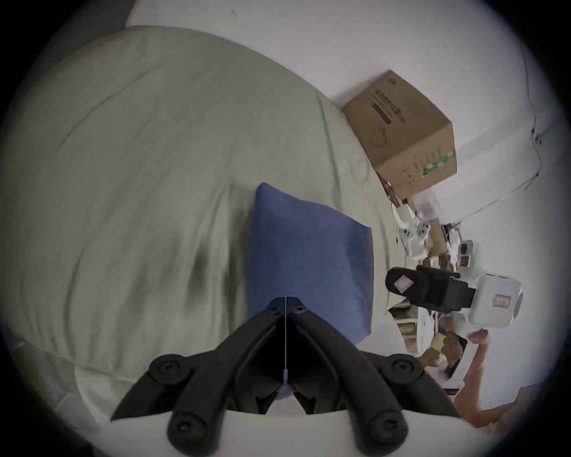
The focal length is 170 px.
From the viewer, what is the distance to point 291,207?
0.734 ft

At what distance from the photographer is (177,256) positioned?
0.130 metres

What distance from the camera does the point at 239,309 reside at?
0.148 metres

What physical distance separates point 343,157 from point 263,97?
0.296m

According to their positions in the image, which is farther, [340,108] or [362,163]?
[340,108]

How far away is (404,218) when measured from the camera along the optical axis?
0.725m

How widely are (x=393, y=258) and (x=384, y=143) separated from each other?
61.6 centimetres

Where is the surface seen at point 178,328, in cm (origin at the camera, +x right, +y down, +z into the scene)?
(-9.0, 8.3, 10.8)

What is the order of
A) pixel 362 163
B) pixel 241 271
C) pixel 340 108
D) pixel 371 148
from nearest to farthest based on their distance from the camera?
pixel 241 271 → pixel 362 163 → pixel 371 148 → pixel 340 108

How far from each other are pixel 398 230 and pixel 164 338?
79.1cm

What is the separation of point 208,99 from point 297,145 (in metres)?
0.199

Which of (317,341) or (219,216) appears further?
(219,216)

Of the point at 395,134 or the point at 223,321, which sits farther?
the point at 395,134

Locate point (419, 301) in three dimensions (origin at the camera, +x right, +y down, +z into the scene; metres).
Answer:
(0.173, 0.093, 0.161)

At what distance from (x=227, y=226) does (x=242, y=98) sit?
29.4cm

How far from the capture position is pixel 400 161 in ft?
2.247

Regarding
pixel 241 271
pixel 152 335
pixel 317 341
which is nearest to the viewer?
pixel 317 341

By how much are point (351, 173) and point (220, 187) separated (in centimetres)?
41.1

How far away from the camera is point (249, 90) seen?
31.0 cm

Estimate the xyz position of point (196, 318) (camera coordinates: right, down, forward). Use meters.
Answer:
(-0.078, 0.078, 0.121)

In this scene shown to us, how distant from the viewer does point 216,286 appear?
14.3 cm

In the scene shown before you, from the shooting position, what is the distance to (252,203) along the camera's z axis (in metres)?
0.205

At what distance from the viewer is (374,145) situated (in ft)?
2.494
